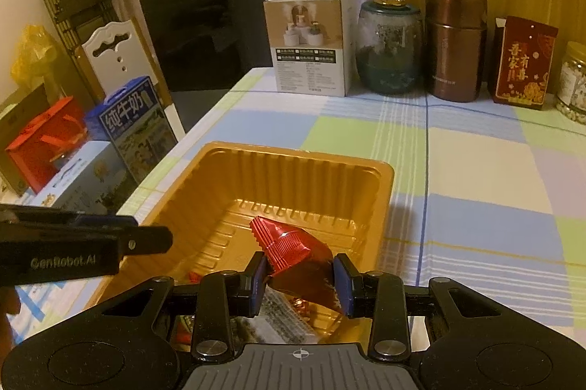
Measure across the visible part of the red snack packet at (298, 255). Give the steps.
Real span ≈ 3.0 cm
Edges: (286, 293), (306, 232)
Apparent span = √((306 − 286)² + (293 − 232)²) = 64 px
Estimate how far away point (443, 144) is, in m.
0.40
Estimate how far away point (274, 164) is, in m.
0.32
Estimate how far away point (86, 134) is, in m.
0.84
